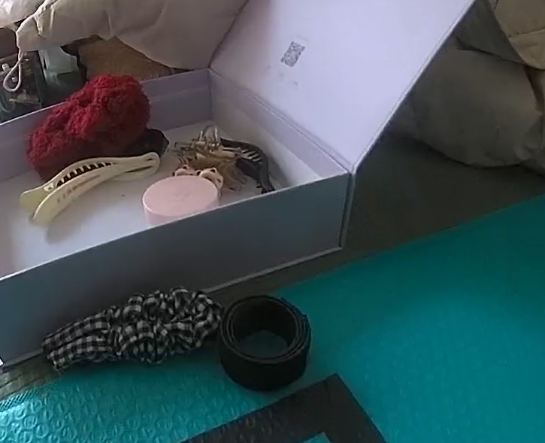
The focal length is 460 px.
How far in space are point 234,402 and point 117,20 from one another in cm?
34.8

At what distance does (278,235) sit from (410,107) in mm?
217

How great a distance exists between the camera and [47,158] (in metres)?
0.346

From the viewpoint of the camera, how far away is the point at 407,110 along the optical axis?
411mm

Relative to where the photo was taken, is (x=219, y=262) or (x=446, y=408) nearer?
(x=446, y=408)

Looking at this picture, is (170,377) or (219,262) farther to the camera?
(219,262)

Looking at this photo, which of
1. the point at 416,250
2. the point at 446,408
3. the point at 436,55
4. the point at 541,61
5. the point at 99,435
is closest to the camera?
the point at 99,435

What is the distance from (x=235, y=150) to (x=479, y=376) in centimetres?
23.1

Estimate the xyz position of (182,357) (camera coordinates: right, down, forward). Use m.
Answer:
(-0.047, 0.070, 0.229)

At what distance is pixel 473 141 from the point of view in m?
0.405

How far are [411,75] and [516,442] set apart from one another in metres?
0.208

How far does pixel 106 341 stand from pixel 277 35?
0.273m

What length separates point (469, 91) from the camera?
1.273ft

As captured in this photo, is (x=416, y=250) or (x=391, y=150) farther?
(x=391, y=150)

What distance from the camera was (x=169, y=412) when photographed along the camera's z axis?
203mm

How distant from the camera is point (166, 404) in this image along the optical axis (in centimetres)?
20.6

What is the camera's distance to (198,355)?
23.0 centimetres

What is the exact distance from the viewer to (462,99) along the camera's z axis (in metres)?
0.391

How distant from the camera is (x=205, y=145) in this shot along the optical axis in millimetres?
339

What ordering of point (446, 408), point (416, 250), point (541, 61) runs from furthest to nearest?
1. point (541, 61)
2. point (416, 250)
3. point (446, 408)

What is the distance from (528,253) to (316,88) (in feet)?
0.639

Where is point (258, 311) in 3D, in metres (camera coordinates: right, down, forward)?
(-0.007, 0.045, 0.227)

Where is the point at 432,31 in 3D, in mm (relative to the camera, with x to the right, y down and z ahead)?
(94, -119, 250)
